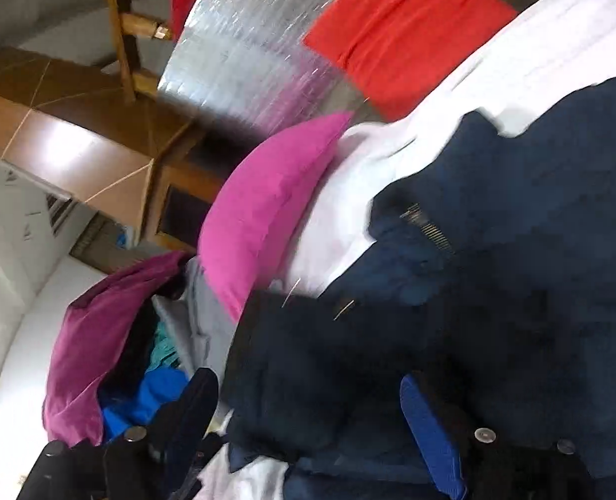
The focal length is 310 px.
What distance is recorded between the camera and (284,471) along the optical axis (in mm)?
318

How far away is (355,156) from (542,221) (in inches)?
15.21

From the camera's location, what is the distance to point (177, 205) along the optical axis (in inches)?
37.07

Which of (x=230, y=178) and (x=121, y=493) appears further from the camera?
(x=230, y=178)

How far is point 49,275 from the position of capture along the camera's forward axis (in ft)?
10.555

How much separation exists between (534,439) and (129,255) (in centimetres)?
505.5

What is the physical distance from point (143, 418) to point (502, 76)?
962mm

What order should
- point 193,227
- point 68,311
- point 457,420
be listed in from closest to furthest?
point 457,420 < point 68,311 < point 193,227

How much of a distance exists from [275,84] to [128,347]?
84.0 cm

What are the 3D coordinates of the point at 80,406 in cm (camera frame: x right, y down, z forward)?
(-56.4, 36.3, 52.5)

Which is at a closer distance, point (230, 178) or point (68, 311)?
point (230, 178)

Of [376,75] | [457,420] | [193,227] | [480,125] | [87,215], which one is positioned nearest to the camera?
[457,420]

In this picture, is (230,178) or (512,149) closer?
(512,149)

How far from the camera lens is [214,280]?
1.778 ft

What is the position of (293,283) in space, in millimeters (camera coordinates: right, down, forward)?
(-28, 66, 596)

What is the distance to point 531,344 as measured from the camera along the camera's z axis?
14.8 centimetres

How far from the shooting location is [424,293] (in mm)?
255

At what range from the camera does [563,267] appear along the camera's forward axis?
13.8cm

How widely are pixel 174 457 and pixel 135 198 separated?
3.461ft

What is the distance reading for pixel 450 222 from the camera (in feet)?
0.795

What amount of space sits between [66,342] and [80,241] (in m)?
4.359

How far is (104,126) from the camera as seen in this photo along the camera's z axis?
778 millimetres

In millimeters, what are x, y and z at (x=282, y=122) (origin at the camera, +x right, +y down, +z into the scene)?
(-79, -405, 906)
